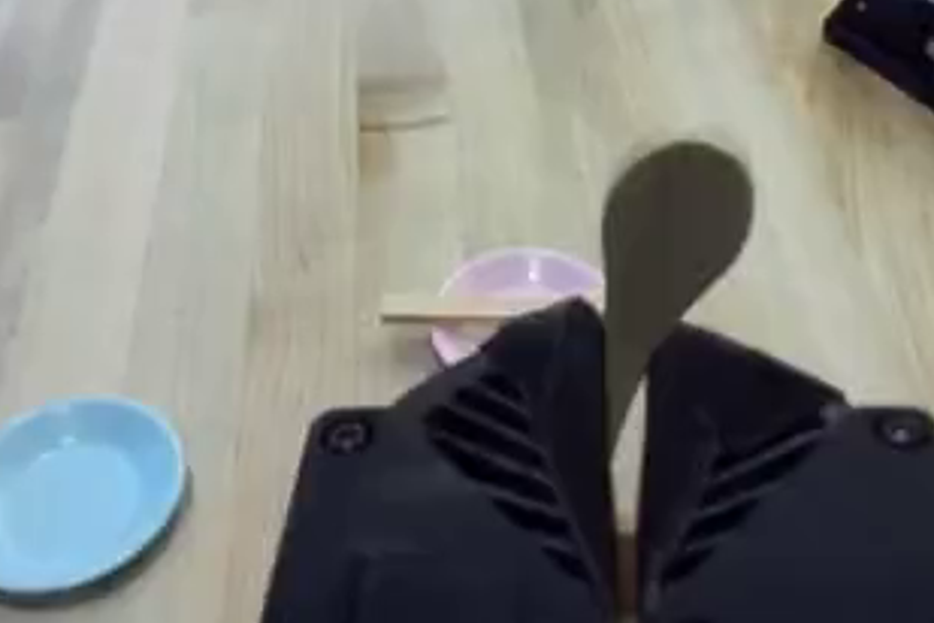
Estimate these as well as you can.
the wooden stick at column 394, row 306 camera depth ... 45 centimeters
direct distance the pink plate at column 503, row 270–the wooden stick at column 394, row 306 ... 5 centimeters
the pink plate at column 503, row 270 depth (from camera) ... 48 centimeters
